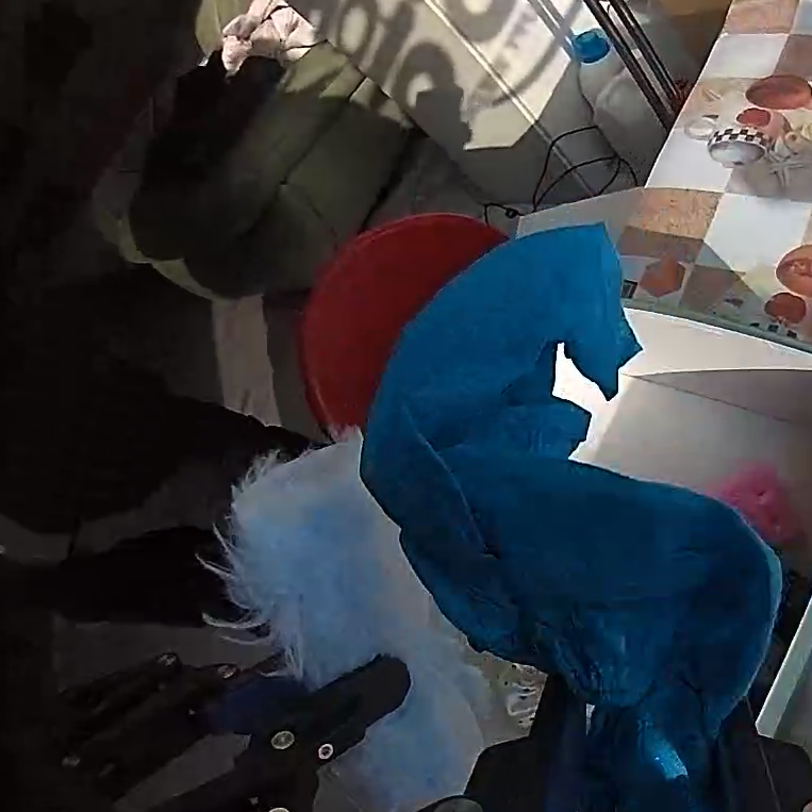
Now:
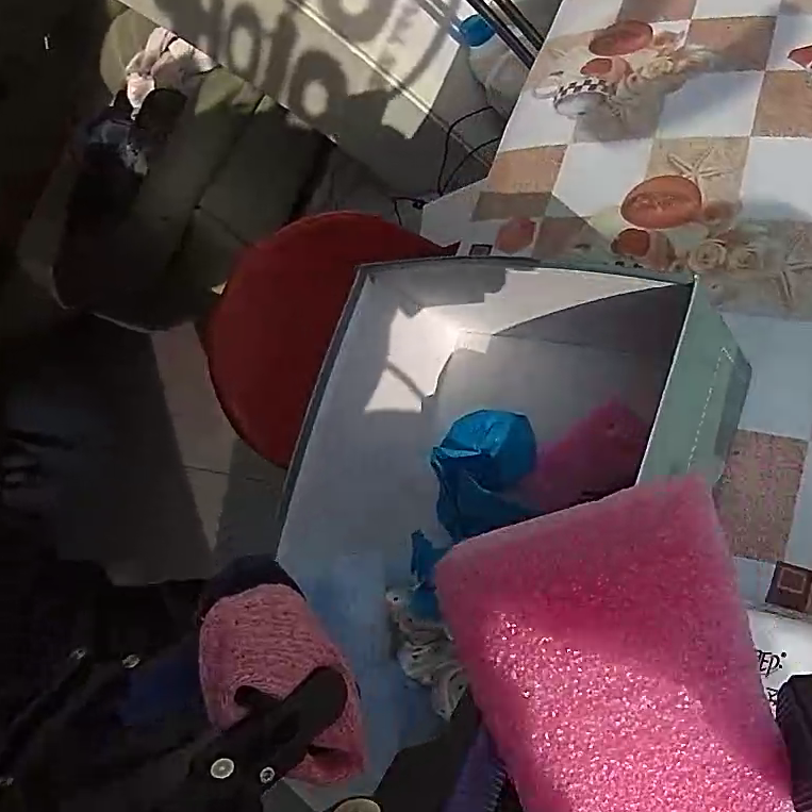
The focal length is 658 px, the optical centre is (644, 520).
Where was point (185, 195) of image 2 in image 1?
[273, 167]
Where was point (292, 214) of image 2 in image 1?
[377, 203]
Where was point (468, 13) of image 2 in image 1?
[586, 28]
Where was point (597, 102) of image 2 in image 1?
[755, 155]
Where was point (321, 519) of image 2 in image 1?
hidden
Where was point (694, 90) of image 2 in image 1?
out of view
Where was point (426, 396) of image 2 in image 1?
hidden
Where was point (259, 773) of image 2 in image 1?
moved
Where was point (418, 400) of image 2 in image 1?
hidden
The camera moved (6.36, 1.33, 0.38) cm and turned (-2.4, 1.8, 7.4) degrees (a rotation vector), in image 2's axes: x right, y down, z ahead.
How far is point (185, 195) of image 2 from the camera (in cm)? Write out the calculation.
Match in image 1: (273, 167)
Lens distortion: too large to triangulate
Estimated depth: about 88.9 cm
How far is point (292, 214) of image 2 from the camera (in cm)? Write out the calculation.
Match in image 1: (377, 203)
Lens distortion: too large to triangulate
Estimated depth: about 125.9 cm
